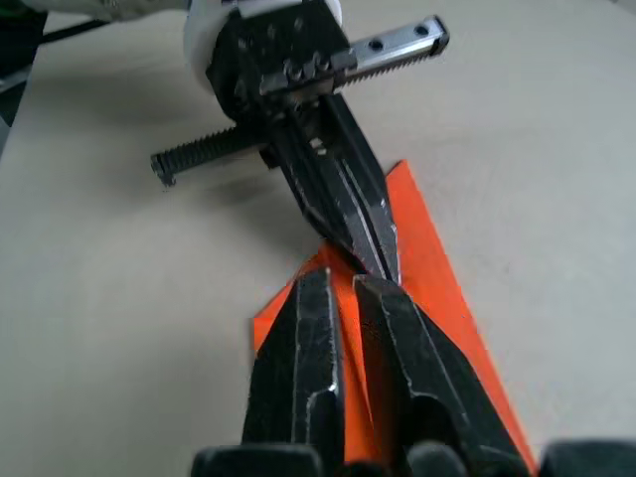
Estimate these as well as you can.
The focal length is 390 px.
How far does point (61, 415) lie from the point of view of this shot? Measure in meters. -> 0.114 meters
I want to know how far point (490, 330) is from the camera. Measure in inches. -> 4.7 inches
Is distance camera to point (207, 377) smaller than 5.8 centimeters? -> No
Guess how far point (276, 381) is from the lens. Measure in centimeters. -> 6.1 centimeters
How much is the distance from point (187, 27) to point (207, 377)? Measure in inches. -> 4.6 inches
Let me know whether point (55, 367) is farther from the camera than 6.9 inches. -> No
